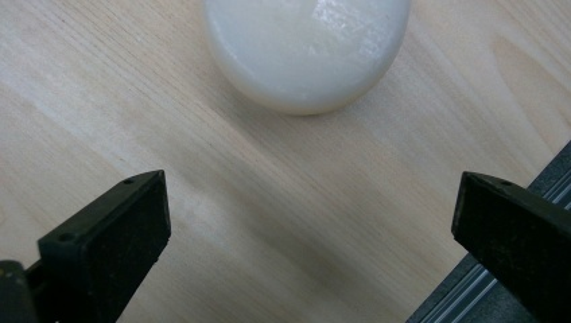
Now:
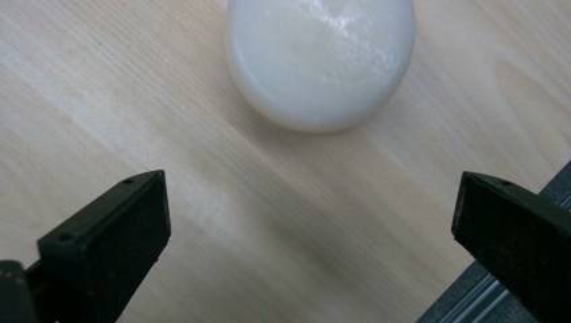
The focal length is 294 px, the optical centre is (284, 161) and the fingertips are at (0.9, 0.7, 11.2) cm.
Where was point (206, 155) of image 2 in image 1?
[186, 143]
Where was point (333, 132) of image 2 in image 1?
[322, 115]
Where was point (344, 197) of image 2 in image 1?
[335, 185]
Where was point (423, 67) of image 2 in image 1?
[417, 45]
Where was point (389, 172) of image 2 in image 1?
[383, 158]
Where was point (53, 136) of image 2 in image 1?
[14, 125]
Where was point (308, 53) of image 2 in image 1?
[292, 23]
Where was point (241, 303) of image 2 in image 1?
[228, 301]
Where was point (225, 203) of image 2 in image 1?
[209, 196]
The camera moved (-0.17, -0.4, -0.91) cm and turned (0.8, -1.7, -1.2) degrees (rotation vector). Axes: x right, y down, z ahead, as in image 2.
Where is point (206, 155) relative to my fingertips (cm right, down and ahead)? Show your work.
In image 1: (186, 143)
Lens distortion: small
Corrected for the turn = (186, 143) rotated by (-0.8, 1.7, 1.2) degrees = (196, 145)
Parallax in x = 196 - 206 = -10 px
Pixels from centre = 196 - 284 = -88 px
Depth = (focal length · move right - pixels from centre · move ahead) / parallax = (294 · (-0.17) - (-88) · (-0.91)) / (-10) = (-49.98 - 80.08) / (-10) = -130.06 / (-10) = 13.0 cm
Right of the camera = (x - centre x) · depth / focal length = (206 - 284) · 13.0 / 294 = -3.4 cm
Down from the camera = (y - centre y) · depth / focal length = (155 - 161) · 13.0 / 294 = -0.3 cm
Offset = (right, down, depth) - fingertips = (-3.4, -0.3, 13.0) - (0.9, 0.7, 11.2) = (-4.3, -1.0, 1.8) cm
Between the fingers? no
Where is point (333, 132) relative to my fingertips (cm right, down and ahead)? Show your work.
In image 1: (322, 115)
Lens distortion: small
Corrected for the turn = (322, 115) rotated by (-0.8, 1.7, 1.2) degrees = (332, 120)
Parallax in y = 120 - 132 = -12 px
Pixels from centre = 120 - 161 = -41 px
Depth = (focal length · move down - pixels from centre · move ahead) / parallax = (294 · (-0.4) - (-41) · (-0.91)) / (-12) = (-117.6 - 37.31) / (-12) = -154.91 / (-12) = 12.9 cm
Right of the camera = (x - centre x) · depth / focal length = (333 - 284) · 12.9 / 294 = 2.1 cm
Down from the camera = (y - centre y) · depth / focal length = (132 - 161) · 12.9 / 294 = -1.3 cm
Offset = (right, down, depth) - fingertips = (2.1, -1.3, 12.9) - (0.9, 0.7, 11.2) = (1.2, -2.0, 1.7) cm
Between the fingers? no
